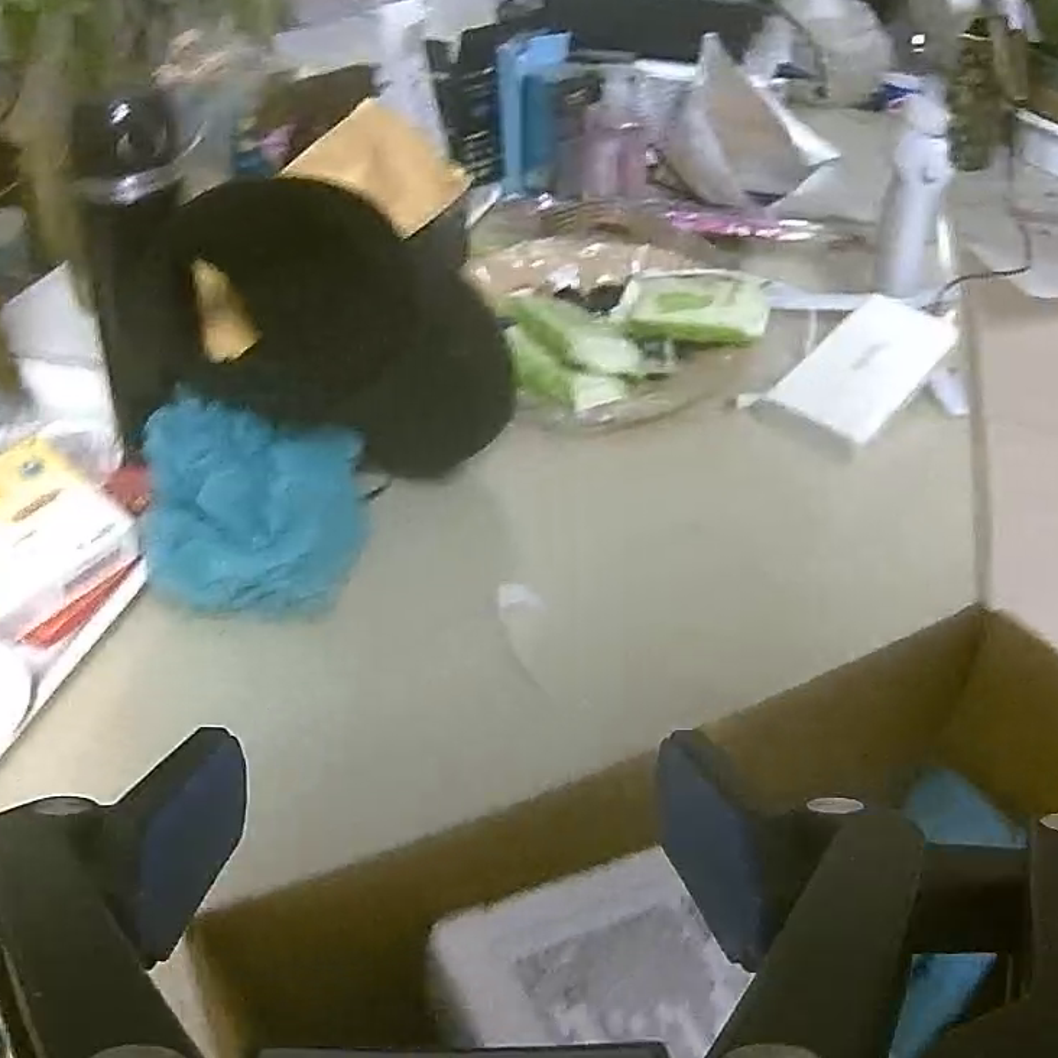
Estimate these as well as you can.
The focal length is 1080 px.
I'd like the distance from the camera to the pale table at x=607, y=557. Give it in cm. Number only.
57.4
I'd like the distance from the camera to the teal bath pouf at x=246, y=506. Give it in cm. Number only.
50.0
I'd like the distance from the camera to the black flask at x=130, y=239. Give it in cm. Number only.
53.4
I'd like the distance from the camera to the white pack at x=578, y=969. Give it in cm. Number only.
22.5
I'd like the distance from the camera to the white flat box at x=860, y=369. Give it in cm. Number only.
66.4
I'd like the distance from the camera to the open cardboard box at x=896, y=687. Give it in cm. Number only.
29.5
